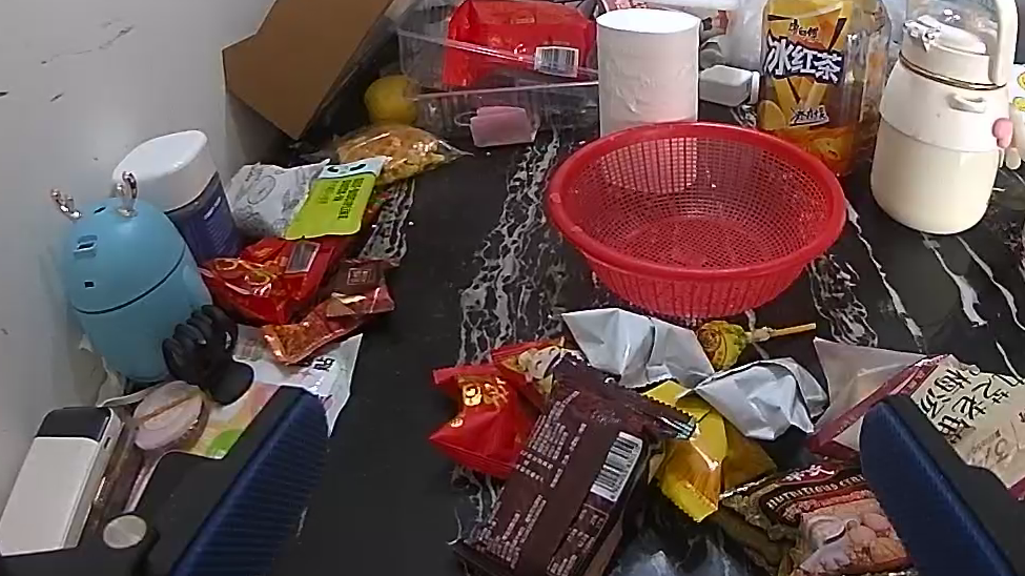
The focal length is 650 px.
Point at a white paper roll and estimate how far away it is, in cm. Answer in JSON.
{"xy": [644, 70], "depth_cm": 44.2}
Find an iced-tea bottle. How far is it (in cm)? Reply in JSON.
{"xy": [813, 67], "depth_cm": 46.1}
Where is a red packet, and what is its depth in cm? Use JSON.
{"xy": [485, 406], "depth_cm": 28.9}
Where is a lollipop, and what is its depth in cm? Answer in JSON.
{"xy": [721, 336], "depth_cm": 32.2}
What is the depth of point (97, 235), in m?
0.276
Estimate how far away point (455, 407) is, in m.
0.318
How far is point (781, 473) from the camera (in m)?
0.247
